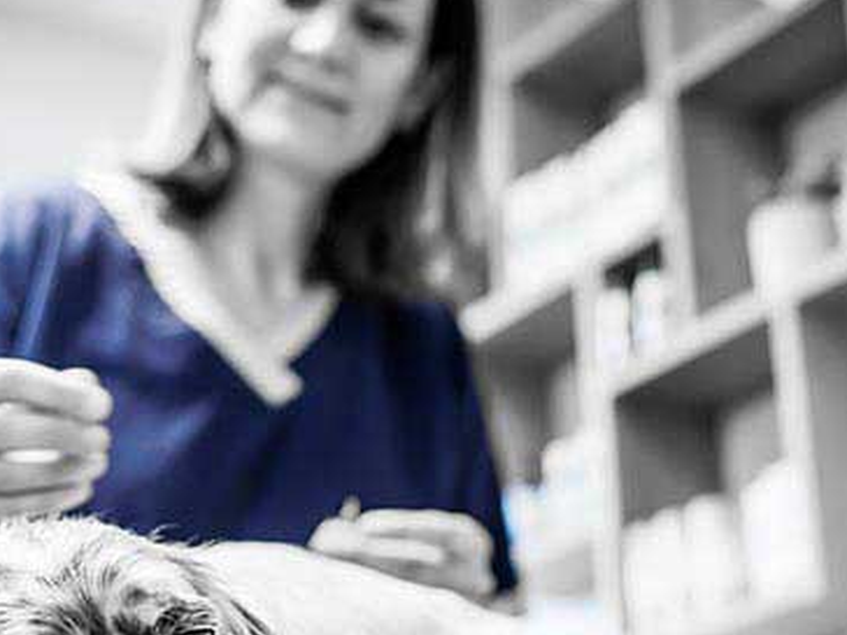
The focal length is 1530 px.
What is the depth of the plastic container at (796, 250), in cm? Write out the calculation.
Opposite edges: (784, 196), (784, 287)
Actual size ≈ 11.9 cm
Size in pixels = 287 - 196 = 91 px
Distance = focal length * actual size / size in pixels = 1530 * 11.9 / 91 = 200.1 cm
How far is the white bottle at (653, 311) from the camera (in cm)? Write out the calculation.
Opposite edges: (648, 269), (653, 350)
Actual size ≈ 11.5 cm
Size in pixels = sqrt((653 - 648)^2 + (350 - 269)^2) = 81 px
Distance = focal length * actual size / size in pixels = 1530 * 11.5 / 81 = 217.2 cm
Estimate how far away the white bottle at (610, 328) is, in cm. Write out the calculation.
Opposite edges: (611, 286), (613, 370)
Actual size ≈ 12.1 cm
Size in pixels = sqrt((613 - 611)^2 + (370 - 286)^2) = 84 px
Distance = focal length * actual size / size in pixels = 1530 * 12.1 / 84 = 220.4 cm
